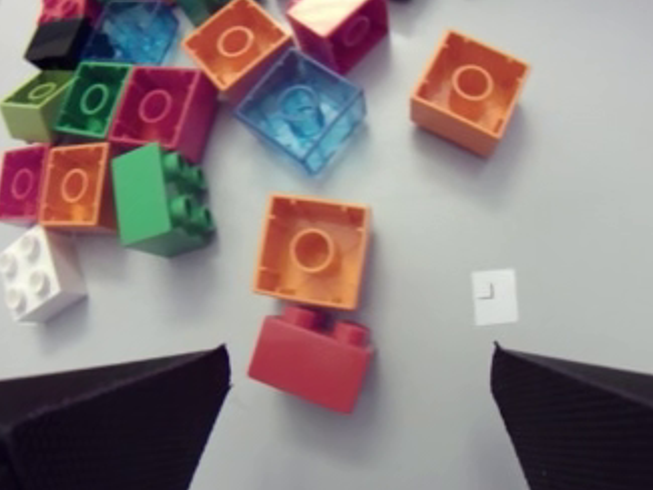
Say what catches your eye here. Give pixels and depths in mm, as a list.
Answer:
- red brick (312, 356): 122 mm

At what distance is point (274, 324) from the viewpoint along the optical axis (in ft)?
0.41

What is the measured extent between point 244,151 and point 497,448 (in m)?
0.14

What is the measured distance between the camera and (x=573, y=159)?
0.486 ft

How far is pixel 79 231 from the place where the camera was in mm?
167

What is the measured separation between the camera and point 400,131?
160 mm

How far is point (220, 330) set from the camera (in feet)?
0.53

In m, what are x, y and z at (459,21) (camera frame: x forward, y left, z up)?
(0.163, -0.052, 0.091)

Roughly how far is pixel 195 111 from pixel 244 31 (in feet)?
0.11

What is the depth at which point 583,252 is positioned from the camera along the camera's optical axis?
5.63 inches

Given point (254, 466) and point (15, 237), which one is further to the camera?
point (15, 237)

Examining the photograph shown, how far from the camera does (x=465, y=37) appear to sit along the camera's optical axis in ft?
0.45

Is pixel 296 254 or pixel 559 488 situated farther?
pixel 296 254

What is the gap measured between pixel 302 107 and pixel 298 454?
123mm

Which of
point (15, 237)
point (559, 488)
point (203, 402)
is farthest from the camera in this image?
point (15, 237)

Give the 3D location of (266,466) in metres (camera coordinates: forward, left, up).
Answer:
(0.151, 0.023, -0.080)

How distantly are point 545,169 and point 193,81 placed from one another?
0.428 feet

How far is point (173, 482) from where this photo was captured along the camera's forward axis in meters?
0.08
